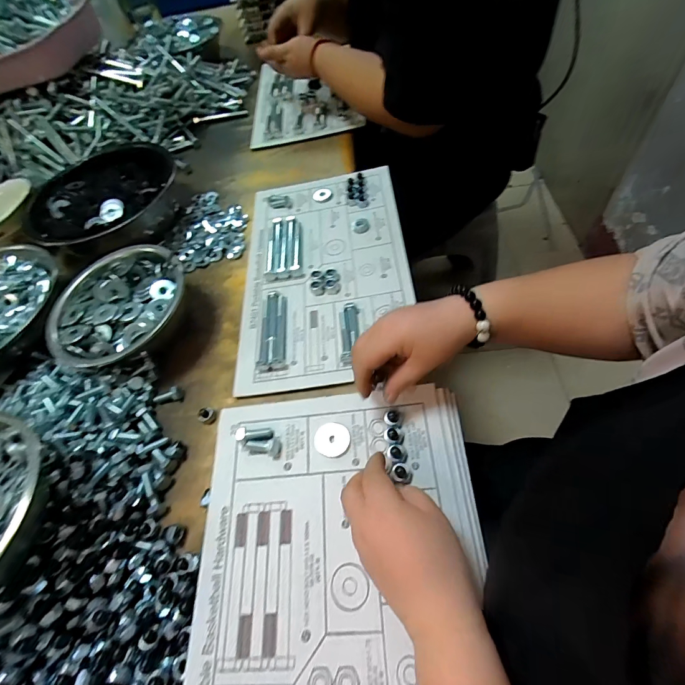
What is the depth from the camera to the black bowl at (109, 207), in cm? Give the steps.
Edge pixels: (25, 223), (176, 174)
Physical span across the line of sight ≈ 25.2 cm
Apparent span = √((176 − 25)² + (223 − 174)²) = 159 px
Focal length ≈ 360 px
Depth = focal length × physical span ÷ apparent span = 360 × 25.2 ÷ 159 = 57.1 cm
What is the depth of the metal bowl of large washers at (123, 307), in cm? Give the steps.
Edge pixels: (46, 343), (184, 274)
Physical span across the line of sight ≈ 19.3 cm
Apparent span = √((184 − 46)² + (343 − 274)²) = 154 px
Depth = focal length × physical span ÷ apparent span = 360 × 19.3 ÷ 154 = 45.1 cm
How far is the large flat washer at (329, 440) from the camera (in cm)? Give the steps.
Edge pixels: (313, 440), (350, 440)
Physical span across the line of sight ≈ 3.6 cm
Apparent span = 350 − 313 = 37 px
Depth = focal length × physical span ÷ apparent span = 360 × 3.6 ÷ 37 = 35.0 cm
